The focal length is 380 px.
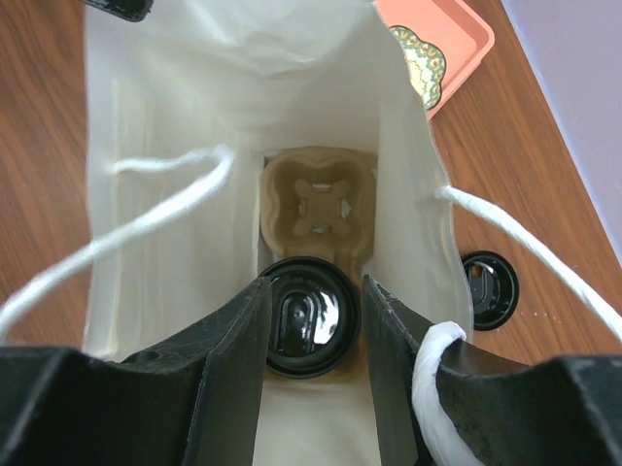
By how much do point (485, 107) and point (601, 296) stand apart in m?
0.283

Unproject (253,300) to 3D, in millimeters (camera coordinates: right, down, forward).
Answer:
(-20, 19, 118)

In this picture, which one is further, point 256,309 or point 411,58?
point 411,58

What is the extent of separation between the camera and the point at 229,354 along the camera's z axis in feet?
0.271

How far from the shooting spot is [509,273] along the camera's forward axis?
435 millimetres

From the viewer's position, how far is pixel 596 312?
47.3 cm

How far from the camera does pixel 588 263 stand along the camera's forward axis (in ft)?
1.588

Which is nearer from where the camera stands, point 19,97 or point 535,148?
point 19,97

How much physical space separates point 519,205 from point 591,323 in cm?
17.5

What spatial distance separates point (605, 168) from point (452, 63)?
23.2cm

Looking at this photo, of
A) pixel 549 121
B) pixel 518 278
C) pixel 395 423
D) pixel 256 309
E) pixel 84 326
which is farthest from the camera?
pixel 549 121

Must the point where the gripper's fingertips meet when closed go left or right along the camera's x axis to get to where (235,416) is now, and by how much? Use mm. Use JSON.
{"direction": "left", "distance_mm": 18}

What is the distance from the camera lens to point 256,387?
0.117 metres

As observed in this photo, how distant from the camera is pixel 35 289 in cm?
36.0

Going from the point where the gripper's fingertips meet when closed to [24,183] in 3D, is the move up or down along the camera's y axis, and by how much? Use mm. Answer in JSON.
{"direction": "up", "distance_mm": 73}

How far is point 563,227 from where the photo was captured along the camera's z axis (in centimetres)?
48.3

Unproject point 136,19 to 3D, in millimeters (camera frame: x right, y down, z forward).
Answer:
(-58, -70, 121)

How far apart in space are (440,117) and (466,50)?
88 millimetres

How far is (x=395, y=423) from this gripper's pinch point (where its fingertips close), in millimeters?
69

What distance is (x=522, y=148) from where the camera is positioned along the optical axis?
48.6 cm

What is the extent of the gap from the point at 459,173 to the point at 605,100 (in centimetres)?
18.5

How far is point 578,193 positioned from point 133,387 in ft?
1.909

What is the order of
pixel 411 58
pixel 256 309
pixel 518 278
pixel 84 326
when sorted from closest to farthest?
pixel 256 309
pixel 84 326
pixel 411 58
pixel 518 278

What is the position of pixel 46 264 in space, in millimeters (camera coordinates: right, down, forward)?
(-266, 25, 368)

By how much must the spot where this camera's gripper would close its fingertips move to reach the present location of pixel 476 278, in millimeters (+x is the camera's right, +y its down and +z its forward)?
(185, 28, 294)

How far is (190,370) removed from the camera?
0.205ft

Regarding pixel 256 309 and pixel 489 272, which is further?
pixel 489 272
